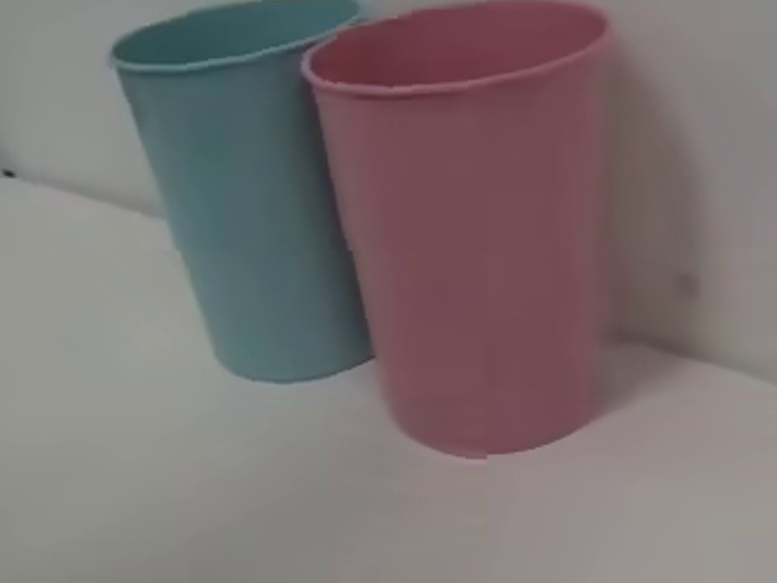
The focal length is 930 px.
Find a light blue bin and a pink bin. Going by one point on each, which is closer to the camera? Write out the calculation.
Light blue bin: at (265, 216), depth ≈ 57.0 cm
Pink bin: at (483, 235), depth ≈ 46.8 cm
Depths: 46.8 < 57.0
Closer: pink bin
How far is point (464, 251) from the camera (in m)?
0.47
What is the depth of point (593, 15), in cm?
49.1
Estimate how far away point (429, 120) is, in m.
0.43
